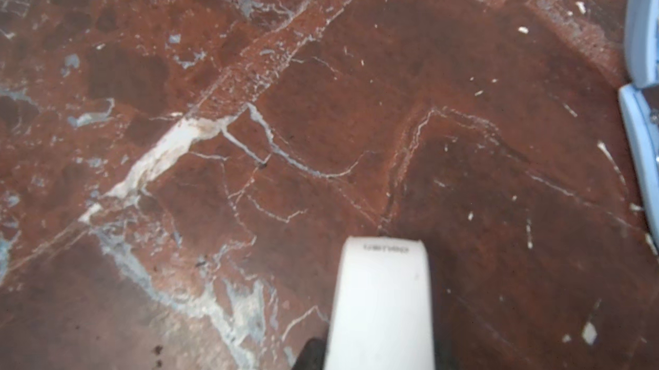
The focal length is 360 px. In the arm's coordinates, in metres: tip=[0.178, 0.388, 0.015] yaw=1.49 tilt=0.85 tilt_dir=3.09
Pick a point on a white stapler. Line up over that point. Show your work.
White stapler: at (382, 294)
Going straight down, the gripper lands at: (367, 355)
Error right in the image ≈ 0.004 m
Error up in the image ≈ 0.013 m
Image right, in the arm's axes = (cos(yaw), sin(yaw)) = (cos(1.49), sin(1.49)) = (0.081, 0.997)
Image up, in the arm's axes = (-sin(yaw), cos(yaw)) = (-0.997, 0.081)
Move = error right · image right + error up · image up = 0.004 · (0.081, 0.997) + 0.013 · (-0.997, 0.081) = (-0.013, 0.005) m
New position = tip + move = (0.178, 0.388) + (-0.013, 0.005) = (0.165, 0.393) m
Distance to move = √((-0.013)² + 0.005²) = 0.014 m
Already lined up (within 0.02 m)? 0.014 < 0.02, so yes
